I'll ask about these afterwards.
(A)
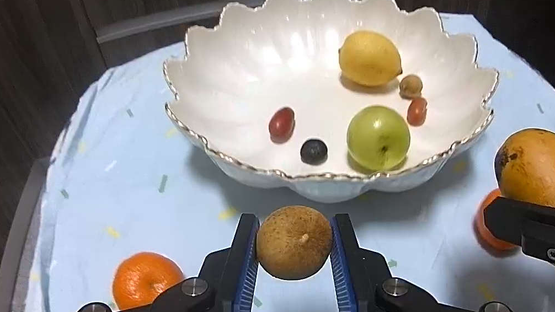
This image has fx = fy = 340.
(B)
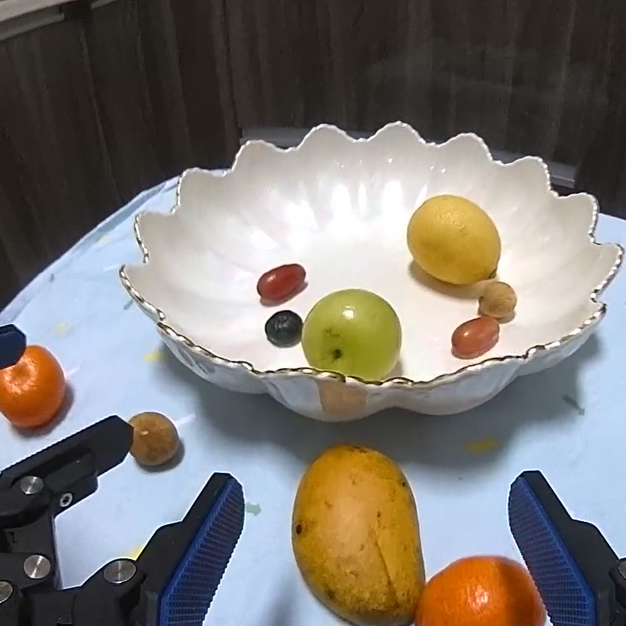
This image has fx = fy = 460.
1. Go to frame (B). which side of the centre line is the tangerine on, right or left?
right
